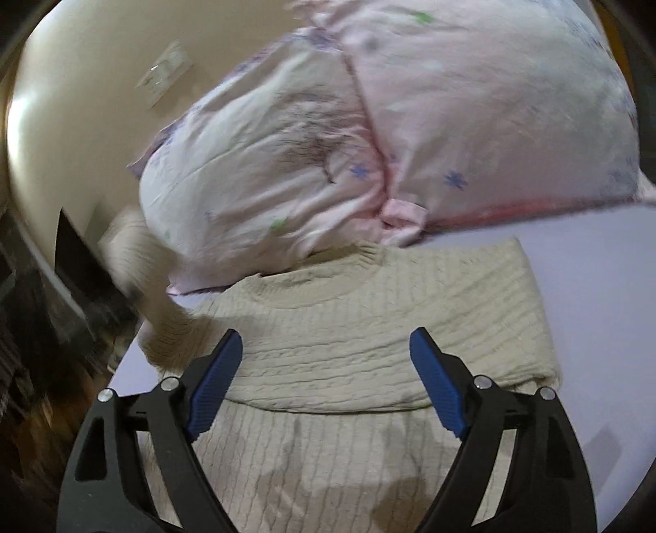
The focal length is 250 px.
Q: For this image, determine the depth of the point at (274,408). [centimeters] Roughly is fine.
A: Maybe 18 centimeters.
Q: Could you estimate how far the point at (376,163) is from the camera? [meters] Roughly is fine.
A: Close to 0.26 meters.
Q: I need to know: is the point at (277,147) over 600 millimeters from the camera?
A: no
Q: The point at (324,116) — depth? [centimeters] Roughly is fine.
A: Close to 24 centimeters.
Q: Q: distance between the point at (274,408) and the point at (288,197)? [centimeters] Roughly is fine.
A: Just about 21 centimeters.
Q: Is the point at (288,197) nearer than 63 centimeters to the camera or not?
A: yes
